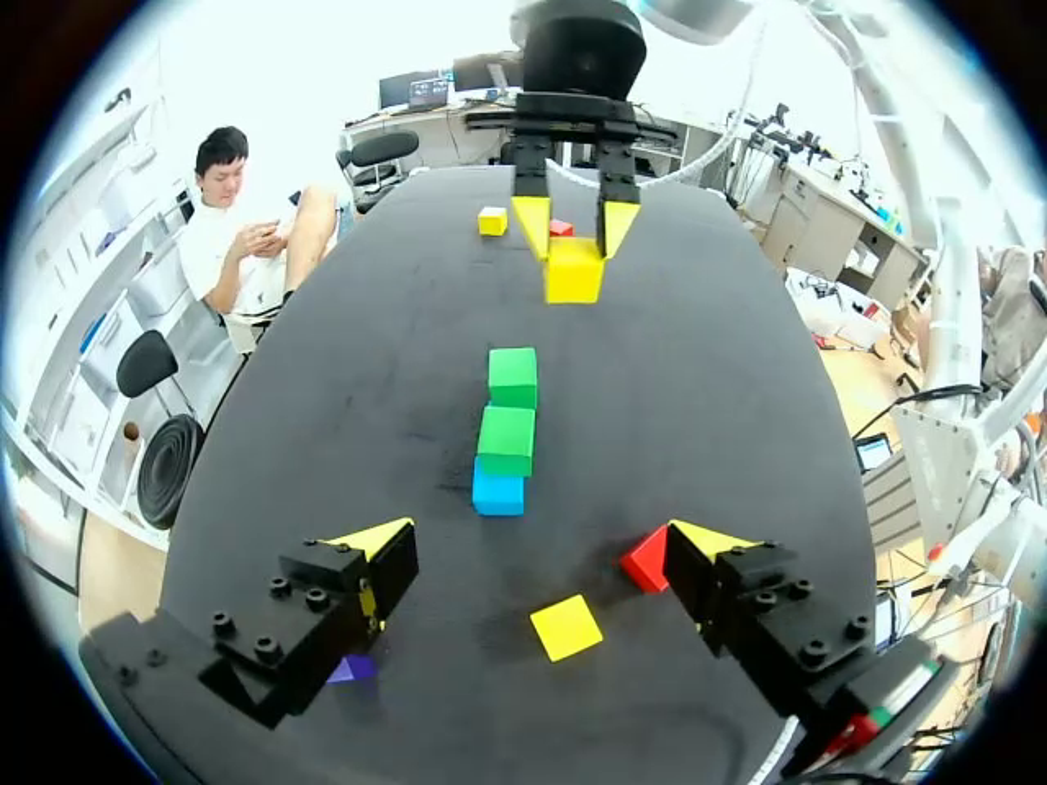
- To be placed on the green cube at column 507, row 429, does the yellow cube at column 565, row 625 have to go down or up in the frame?
Options: down | up
- up
- Is a finger opening of 6 cm wide enough for the green cube at column 507, row 429?
Options: Yes | No
- Yes
